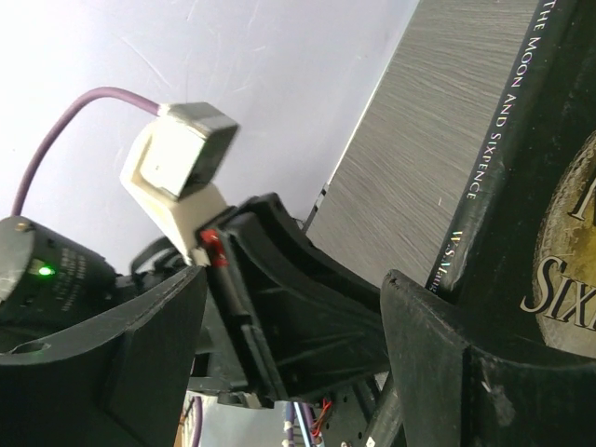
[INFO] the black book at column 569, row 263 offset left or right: right: 10.2 centimetres
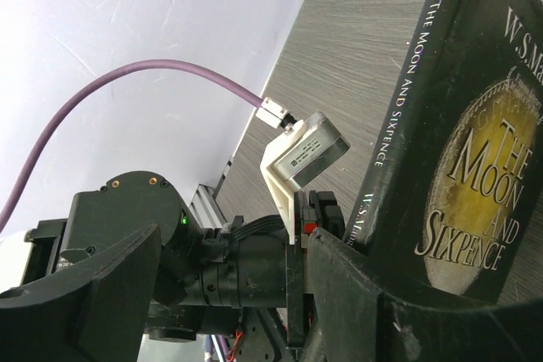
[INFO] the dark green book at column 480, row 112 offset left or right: right: 10.9 centimetres
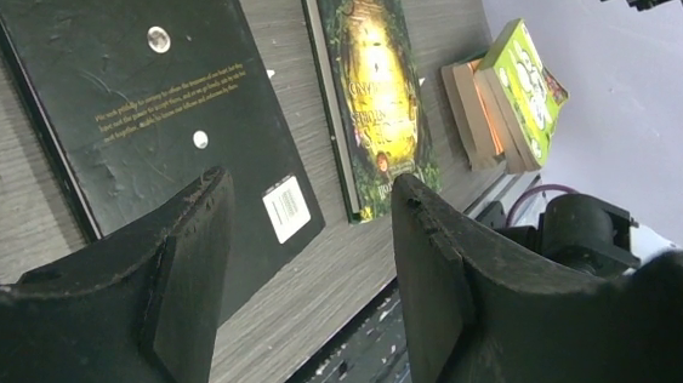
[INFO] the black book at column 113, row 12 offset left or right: left: 10.1 centimetres
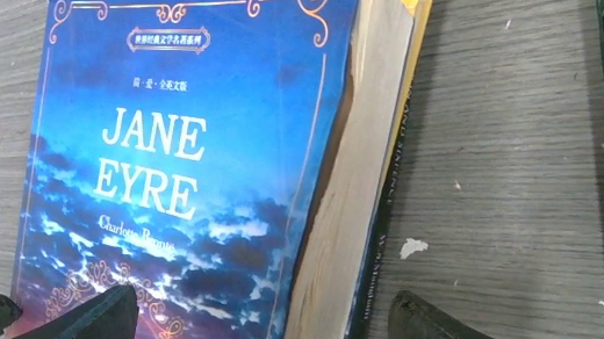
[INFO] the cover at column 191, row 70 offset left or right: left: 2.2 centimetres
